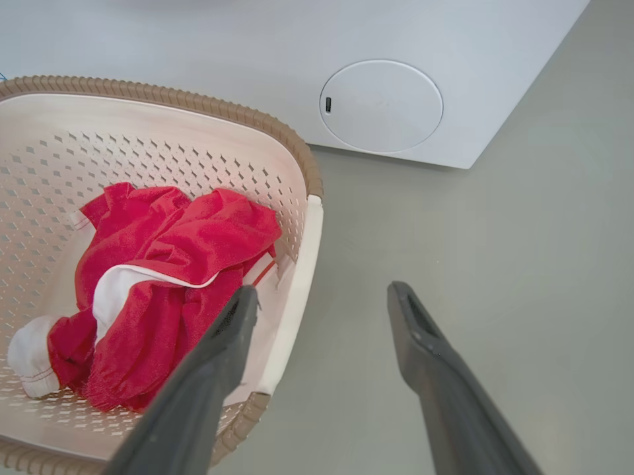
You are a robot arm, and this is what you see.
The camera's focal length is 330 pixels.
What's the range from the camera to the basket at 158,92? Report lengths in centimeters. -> ~22.6 centimeters
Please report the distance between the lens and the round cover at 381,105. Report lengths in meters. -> ~0.280 meters
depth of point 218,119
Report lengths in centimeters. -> ~23.3 centimeters
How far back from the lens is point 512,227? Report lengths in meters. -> ~0.377 meters
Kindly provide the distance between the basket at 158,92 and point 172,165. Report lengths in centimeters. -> ~6.9 centimeters
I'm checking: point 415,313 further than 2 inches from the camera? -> yes
